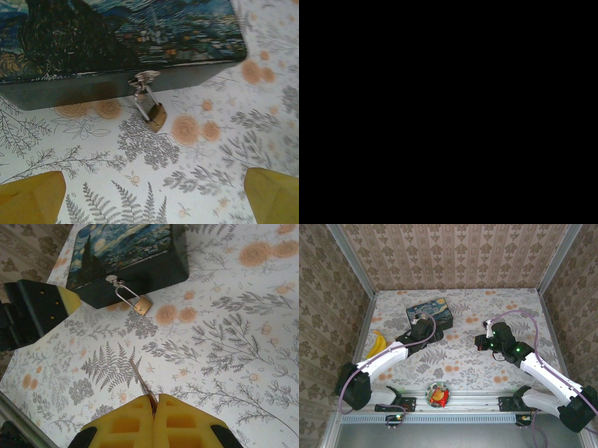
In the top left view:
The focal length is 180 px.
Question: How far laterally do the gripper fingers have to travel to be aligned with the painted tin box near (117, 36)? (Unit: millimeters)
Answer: It's 30 mm left.

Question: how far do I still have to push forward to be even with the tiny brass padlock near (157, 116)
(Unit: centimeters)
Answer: 11.9 cm.

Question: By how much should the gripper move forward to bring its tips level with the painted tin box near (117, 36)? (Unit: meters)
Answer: Roughly 0.091 m.

